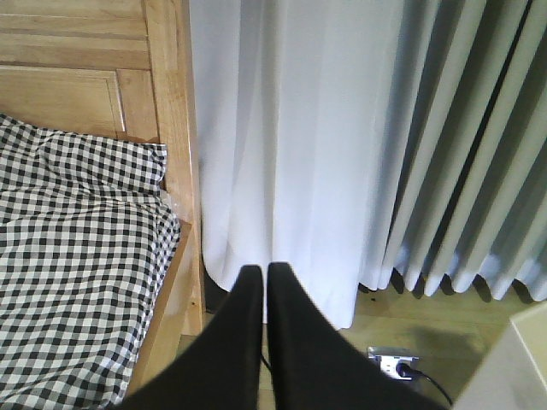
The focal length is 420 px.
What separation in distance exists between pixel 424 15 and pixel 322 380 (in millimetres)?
938

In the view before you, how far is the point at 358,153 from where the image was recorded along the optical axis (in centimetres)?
93.0

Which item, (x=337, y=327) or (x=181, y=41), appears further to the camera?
(x=337, y=327)

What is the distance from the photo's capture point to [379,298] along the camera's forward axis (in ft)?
4.391

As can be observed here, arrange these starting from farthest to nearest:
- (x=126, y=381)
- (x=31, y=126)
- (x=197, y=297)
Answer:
(x=197, y=297), (x=31, y=126), (x=126, y=381)

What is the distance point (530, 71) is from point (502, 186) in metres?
0.291

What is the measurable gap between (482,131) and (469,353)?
62.2 cm

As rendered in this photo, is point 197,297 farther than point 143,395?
Yes

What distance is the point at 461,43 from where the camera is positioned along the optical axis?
2.940 feet

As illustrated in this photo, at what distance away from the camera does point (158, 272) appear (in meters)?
0.741

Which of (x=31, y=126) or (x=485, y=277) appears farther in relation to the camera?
(x=485, y=277)

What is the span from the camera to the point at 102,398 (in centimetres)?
51.3

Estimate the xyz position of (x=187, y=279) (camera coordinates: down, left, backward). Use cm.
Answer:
(21.0, 17.3, -95.8)

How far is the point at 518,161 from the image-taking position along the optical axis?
3.480 feet

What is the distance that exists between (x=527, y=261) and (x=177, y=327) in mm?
1066

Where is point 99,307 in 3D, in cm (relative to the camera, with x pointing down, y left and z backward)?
(17.1, 23.4, -60.5)

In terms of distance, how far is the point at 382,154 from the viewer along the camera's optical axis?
3.373ft

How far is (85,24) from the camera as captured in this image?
0.732m

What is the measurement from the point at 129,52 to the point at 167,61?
0.223ft

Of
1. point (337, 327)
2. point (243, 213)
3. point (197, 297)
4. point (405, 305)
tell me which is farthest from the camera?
point (405, 305)

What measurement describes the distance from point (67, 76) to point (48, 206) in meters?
0.248

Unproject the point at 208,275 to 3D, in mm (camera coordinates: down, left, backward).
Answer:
(236, 149, -1129)

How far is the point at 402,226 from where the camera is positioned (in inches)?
46.25
